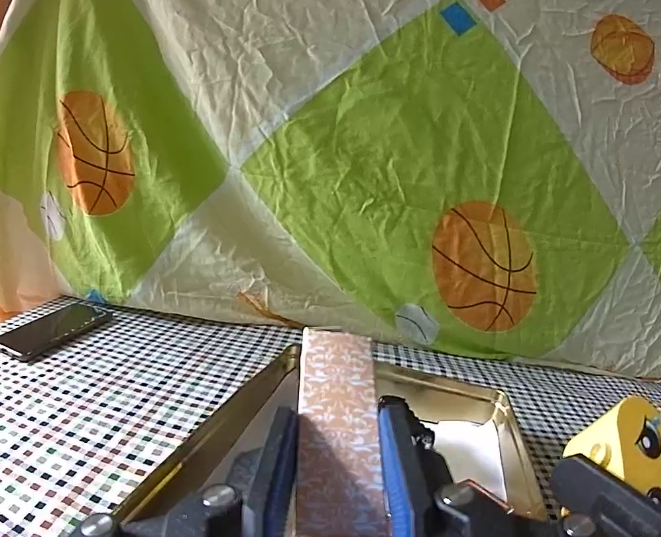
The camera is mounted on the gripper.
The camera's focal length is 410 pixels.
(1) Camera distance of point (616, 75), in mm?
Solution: 428 mm.
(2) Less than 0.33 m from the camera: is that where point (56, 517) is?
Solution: Yes.
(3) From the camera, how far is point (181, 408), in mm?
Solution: 306 mm.
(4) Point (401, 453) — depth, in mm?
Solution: 90 mm.
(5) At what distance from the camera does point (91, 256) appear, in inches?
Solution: 18.4 in.
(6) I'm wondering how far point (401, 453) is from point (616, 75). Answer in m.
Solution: 0.615 m.
